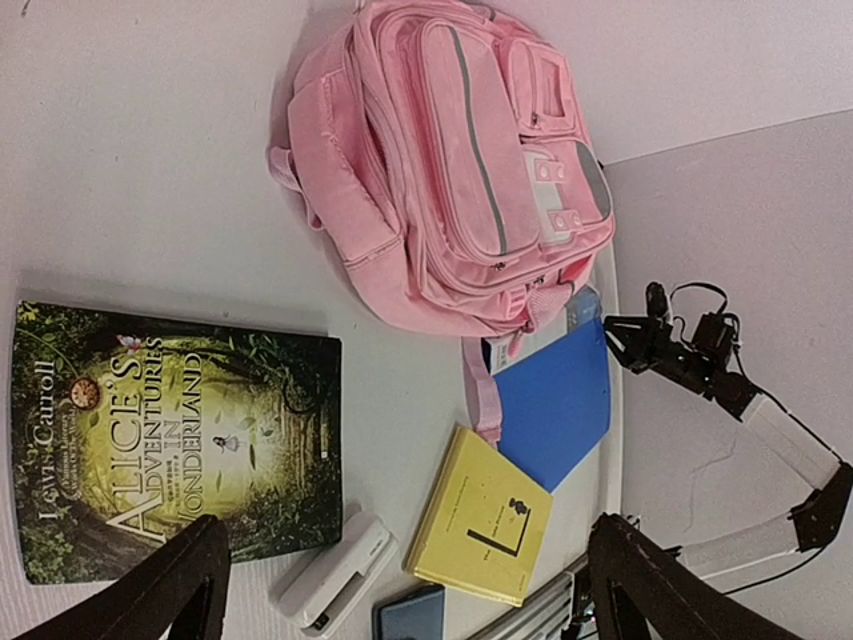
To line the grey trim strip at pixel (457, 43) up with the gripper, the robot's other arm would have to move it in this image to the left.
Increasing the gripper's distance from the bag at pixel (440, 156) requires a lateral move to the left.
The way the bag at pixel (440, 156) must go, vertically in the frame, to land at the grey trim strip is up.
